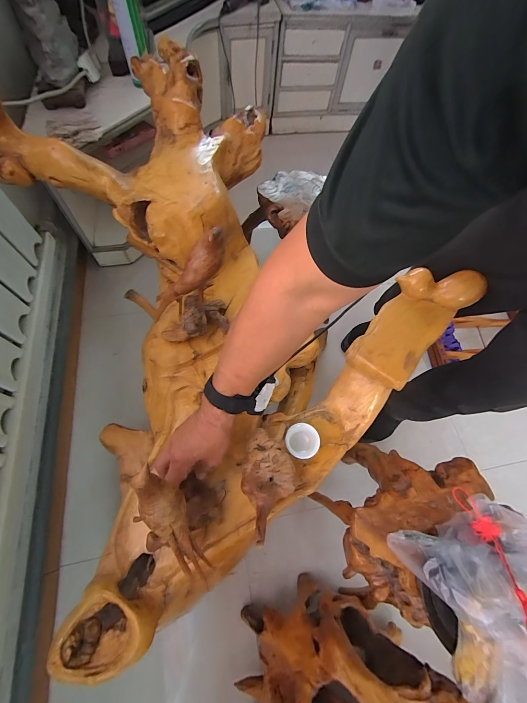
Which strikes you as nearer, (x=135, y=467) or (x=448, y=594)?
(x=448, y=594)

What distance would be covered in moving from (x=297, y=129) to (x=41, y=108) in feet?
4.633

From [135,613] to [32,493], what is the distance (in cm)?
52.8

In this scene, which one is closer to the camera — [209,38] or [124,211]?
[124,211]

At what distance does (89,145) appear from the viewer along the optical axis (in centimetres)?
82.3

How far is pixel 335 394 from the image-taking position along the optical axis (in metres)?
0.587

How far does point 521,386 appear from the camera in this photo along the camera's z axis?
1.897 feet

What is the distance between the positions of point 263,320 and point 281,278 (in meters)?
0.051

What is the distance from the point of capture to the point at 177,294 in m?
0.525

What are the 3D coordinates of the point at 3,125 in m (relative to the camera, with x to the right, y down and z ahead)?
(-0.444, -0.386, 0.497)

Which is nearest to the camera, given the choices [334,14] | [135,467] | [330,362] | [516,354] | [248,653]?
[516,354]

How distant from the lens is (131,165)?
45.11 inches

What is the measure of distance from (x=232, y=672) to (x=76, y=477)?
28.45 inches

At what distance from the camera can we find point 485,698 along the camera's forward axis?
387 millimetres

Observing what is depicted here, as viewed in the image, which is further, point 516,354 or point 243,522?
point 516,354

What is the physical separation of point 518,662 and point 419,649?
482mm

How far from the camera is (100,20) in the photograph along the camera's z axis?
102.5cm

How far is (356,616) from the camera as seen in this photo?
768 millimetres

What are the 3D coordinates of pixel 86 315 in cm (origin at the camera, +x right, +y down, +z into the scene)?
(-67.9, -13.7, 111.8)

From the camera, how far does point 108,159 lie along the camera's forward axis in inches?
42.23

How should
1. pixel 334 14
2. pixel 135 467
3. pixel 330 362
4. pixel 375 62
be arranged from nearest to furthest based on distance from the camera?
1. pixel 135 467
2. pixel 330 362
3. pixel 334 14
4. pixel 375 62

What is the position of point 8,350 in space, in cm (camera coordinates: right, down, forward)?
(-59.5, -0.2, 68.0)

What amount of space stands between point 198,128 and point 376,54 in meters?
1.547
